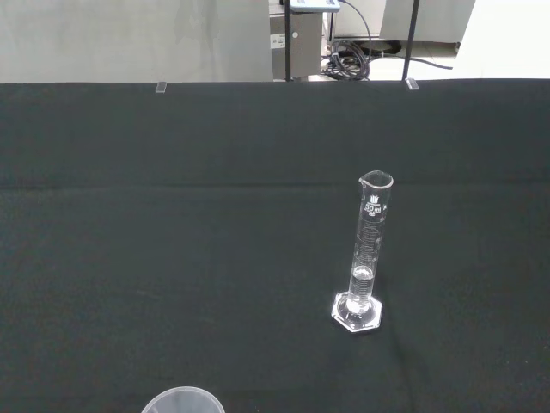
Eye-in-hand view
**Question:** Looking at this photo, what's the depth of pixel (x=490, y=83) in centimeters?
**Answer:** 106.9 cm.

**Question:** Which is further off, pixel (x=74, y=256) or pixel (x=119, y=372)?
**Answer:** Pixel (x=74, y=256).

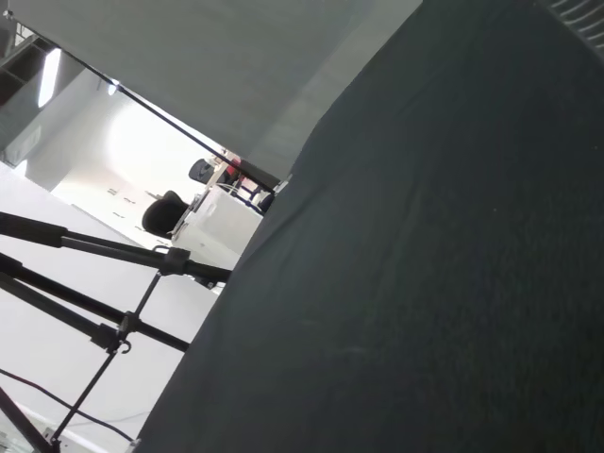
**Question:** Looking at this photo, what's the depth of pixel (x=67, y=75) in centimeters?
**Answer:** 775.0 cm.

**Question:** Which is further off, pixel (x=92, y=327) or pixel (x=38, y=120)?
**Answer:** Pixel (x=38, y=120).

